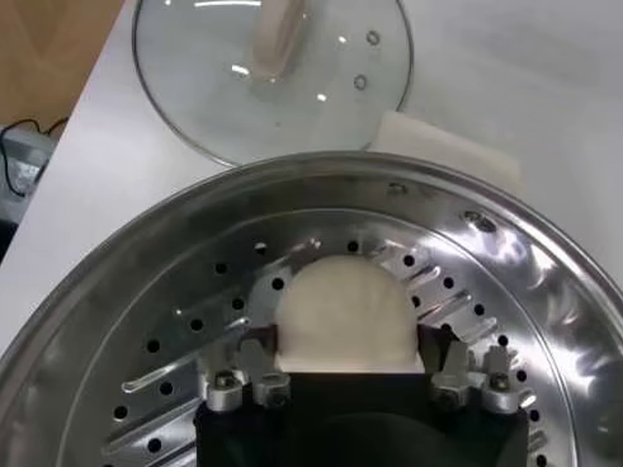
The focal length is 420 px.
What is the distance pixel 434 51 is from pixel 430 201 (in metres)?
0.281

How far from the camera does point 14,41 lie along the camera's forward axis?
1.093 meters

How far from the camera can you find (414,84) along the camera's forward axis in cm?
43.2

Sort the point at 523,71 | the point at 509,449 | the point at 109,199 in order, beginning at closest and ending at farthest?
the point at 509,449 < the point at 109,199 < the point at 523,71

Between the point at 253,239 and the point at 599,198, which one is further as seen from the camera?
the point at 599,198

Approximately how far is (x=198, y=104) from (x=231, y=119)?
3.5 centimetres

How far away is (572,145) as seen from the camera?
0.435 meters

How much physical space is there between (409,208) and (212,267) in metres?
0.120

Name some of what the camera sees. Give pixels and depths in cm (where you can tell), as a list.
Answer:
- steamer (551, 298)
- baozi (345, 317): 22.3 cm

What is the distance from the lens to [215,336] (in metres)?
0.247

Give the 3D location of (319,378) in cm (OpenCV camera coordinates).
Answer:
(0.3, 5.7, 16.4)

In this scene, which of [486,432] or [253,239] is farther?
[253,239]

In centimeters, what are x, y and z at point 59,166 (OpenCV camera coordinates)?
(-23.2, -6.1, 38.9)

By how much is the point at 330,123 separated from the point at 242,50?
11.7cm

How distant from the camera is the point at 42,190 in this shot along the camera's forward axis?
15.12 inches

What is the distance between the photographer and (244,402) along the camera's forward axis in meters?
0.151

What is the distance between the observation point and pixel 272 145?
404mm

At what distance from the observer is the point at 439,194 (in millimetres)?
232
